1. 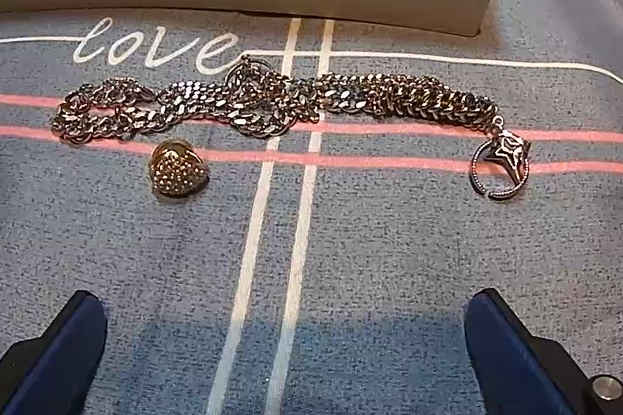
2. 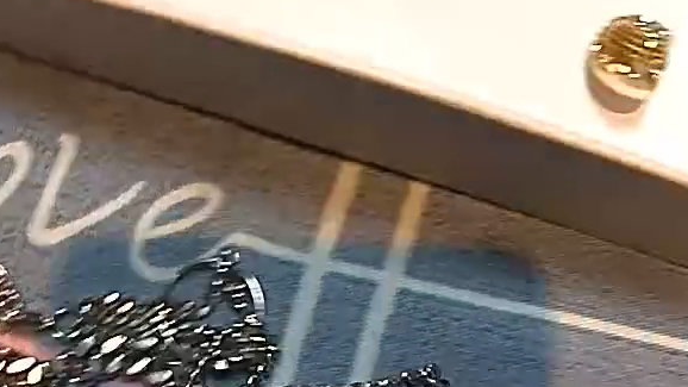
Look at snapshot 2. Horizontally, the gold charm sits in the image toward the right.
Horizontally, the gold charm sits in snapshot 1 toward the left.
